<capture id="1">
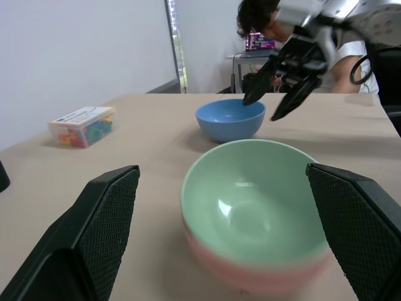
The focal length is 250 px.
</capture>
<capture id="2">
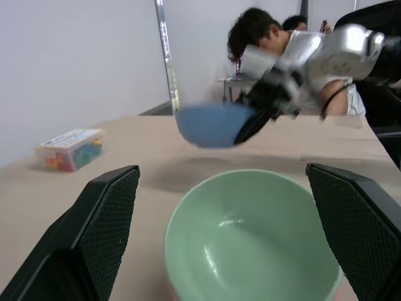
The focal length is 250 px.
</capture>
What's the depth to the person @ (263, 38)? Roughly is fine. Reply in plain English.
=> Maybe 92 cm.
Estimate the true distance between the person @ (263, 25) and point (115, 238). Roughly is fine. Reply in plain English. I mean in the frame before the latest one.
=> Roughly 102 cm.
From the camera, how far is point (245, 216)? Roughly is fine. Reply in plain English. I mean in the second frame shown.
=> 24 cm from the camera.
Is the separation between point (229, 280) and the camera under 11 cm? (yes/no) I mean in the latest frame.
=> No.
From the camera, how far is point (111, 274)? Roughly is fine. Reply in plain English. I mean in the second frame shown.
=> About 7 cm.
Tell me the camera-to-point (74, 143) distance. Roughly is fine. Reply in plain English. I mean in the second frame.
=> It's 51 cm away.
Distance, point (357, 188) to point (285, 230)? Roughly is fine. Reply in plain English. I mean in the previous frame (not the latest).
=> It's about 18 cm.
